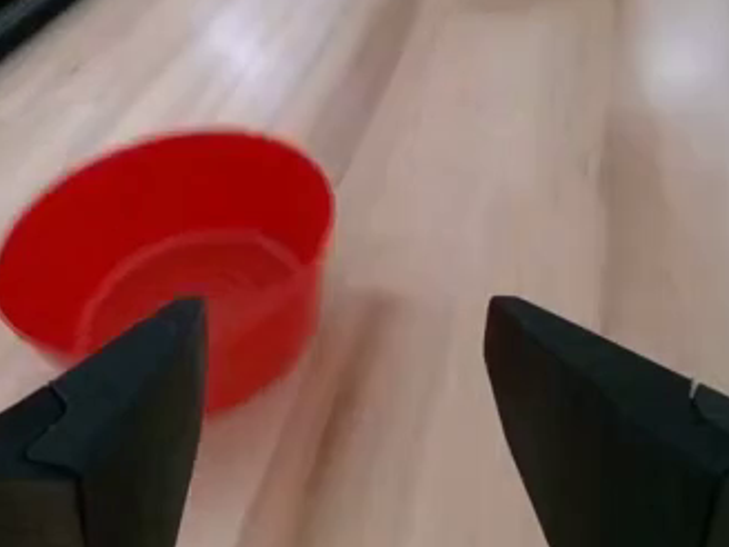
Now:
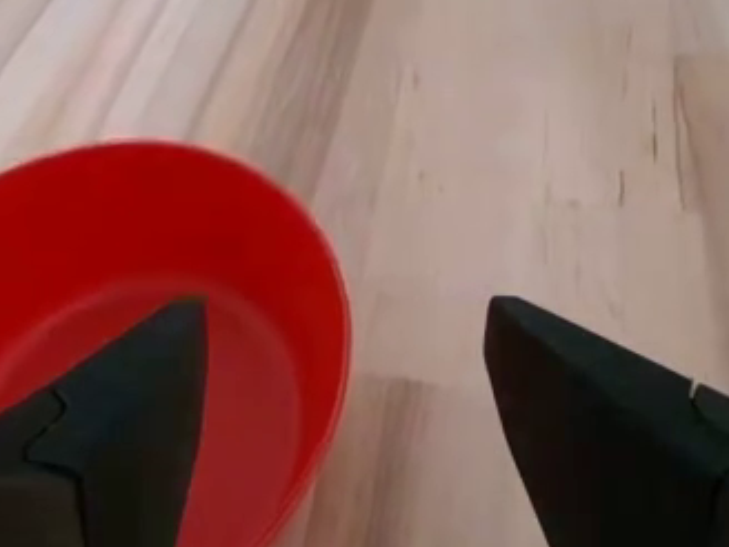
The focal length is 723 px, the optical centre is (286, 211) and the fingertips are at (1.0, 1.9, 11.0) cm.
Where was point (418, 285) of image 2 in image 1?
[401, 239]
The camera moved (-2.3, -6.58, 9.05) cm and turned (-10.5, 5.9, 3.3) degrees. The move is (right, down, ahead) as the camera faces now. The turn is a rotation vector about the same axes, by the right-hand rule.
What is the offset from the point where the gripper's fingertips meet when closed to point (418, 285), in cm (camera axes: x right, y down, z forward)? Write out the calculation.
In image 1: (401, 239)
Lens distortion: small
With the camera's turn undone = (401, 239) rotated by (10.5, -5.9, -3.3) degrees = (324, 102)
Parallax in y = 102 − 285 = -183 px
Pixels from centre = 102 − 211 = -109 px
Depth = (focal length × move down − pixels from centre × move ahead) / parallax = (723 × (-6.58) − (-109) × 9.05) / (-183) = (-4757.34 − (-986.45)) / (-183) = -3770.89 / (-183) = 20.6 cm
Right of the camera = (x − centre x) × depth / focal length = (418 − 286) × 20.6 / 723 = 3.8 cm
Down from the camera = (y − centre y) × depth / focal length = (285 − 211) × 20.6 / 723 = 2.1 cm
Offset = (right, down, depth) − fingertips = (3.8, 2.1, 20.6) − (1.0, 1.9, 11.0) = (2.8, 0.2, 9.6) cm
Would the fingertips close on that exact spot? no
